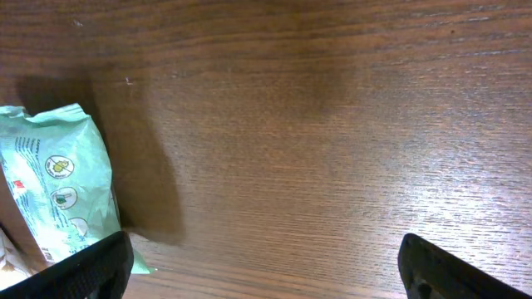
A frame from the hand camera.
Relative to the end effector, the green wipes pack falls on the left.
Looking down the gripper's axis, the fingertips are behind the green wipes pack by 6.1 cm.
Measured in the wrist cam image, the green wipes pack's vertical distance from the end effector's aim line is 0.4 cm up.
